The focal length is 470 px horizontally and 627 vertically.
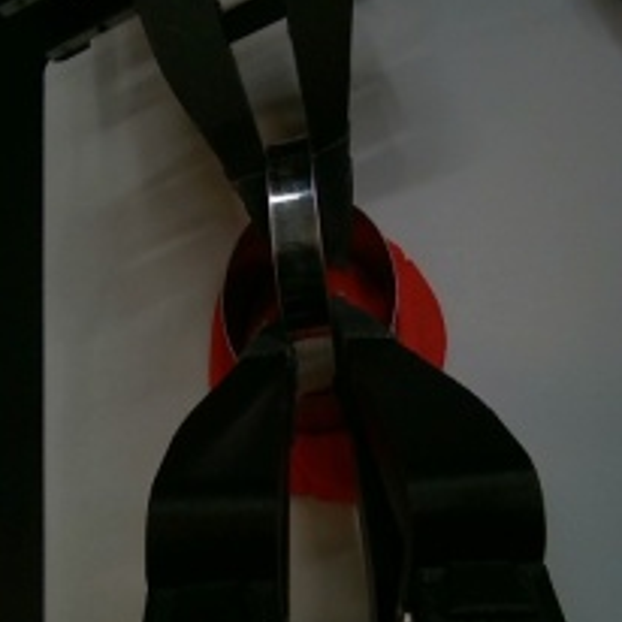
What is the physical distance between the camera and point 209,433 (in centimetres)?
8.8

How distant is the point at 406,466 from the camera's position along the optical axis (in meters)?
0.078

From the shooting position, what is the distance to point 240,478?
76mm

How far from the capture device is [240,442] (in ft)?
0.279

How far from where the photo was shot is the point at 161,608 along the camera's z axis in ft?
0.224

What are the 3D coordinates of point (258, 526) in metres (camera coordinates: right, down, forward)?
(-0.008, 0.024, 0.070)

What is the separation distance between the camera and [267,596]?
70 millimetres

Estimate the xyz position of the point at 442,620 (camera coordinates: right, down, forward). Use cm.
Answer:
(1.8, 3.3, 6.8)

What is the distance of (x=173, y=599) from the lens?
69 mm

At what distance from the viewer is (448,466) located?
0.077 m

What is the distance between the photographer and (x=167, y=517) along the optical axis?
7.0 centimetres

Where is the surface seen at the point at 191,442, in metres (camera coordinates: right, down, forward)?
(-0.022, 0.018, 0.084)

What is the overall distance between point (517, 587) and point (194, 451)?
0.053m
